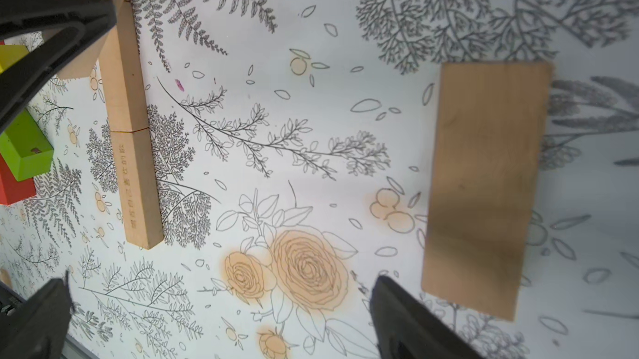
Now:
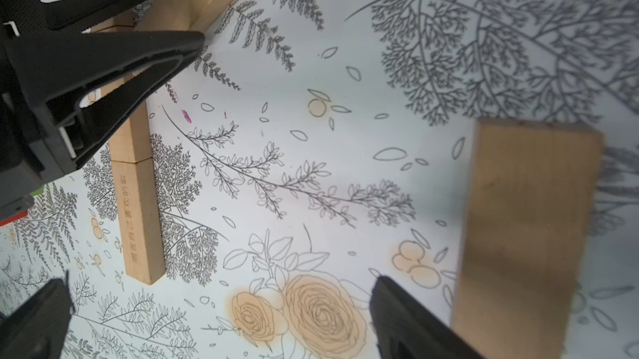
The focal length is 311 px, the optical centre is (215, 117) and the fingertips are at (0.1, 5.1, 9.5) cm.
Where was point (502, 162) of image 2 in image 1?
[464, 104]
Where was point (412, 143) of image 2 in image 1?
[386, 93]
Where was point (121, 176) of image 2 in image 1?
[120, 146]
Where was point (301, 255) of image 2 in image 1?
[287, 211]
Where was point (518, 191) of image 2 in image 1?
[479, 133]
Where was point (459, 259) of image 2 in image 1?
[429, 203]
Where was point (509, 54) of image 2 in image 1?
out of view
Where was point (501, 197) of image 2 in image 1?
[464, 140]
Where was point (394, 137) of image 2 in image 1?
[369, 88]
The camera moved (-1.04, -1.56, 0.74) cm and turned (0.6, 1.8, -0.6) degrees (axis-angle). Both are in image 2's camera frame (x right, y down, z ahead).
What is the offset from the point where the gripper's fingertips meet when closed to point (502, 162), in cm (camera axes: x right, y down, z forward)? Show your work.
Same point in image 1: (464, 104)
Lens distortion: small
With the camera's turn undone = (464, 104) rotated by (-0.6, -1.8, 0.6) degrees = (448, 110)
Parallax in x = 448 - 502 = -54 px
Pixels from centre = 448 - 215 = 233 px
Depth = (focal length × move right - pixels from centre × move ahead) / parallax = (311 × (-1.04) - 233 × 0.74) / (-54) = (-323.44 - 172.42) / (-54) = -495.86 / (-54) = 9.2 cm
Right of the camera = (x - centre x) × depth / focal length = (502 - 215) × 9.2 / 311 = 8.5 cm
Down from the camera = (y - centre y) × depth / focal length = (162 - 117) × 9.2 / 311 = 1.3 cm
Offset = (right, down, depth) - fingertips = (8.5, 1.3, 9.2) - (0.1, 5.1, 9.5) = (8.4, -3.8, -0.3) cm
Between the fingers? no
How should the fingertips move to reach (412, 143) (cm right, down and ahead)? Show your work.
Same point in image 1: (386, 93)
Lens distortion: small
With the camera's turn undone = (386, 93) rotated by (-0.6, -1.8, 0.6) degrees = (374, 98)
Parallax in y = 98 - 143 = -45 px
Pixels from centre = 98 - 117 = -19 px
Depth = (focal length × move down - pixels from centre × move ahead) / parallax = (311 × (-1.56) - (-19) × 0.74) / (-45) = (-485.16 - (-14.06)) / (-45) = -471.1 / (-45) = 10.5 cm
Right of the camera = (x - centre x) × depth / focal length = (412 - 215) × 10.5 / 311 = 6.7 cm
Down from the camera = (y - centre y) × depth / focal length = (143 - 117) × 10.5 / 311 = 0.9 cm
Offset = (right, down, depth) - fingertips = (6.7, 0.9, 10.5) - (0.1, 5.1, 9.5) = (6.6, -4.2, 1.0) cm
Between the fingers? no
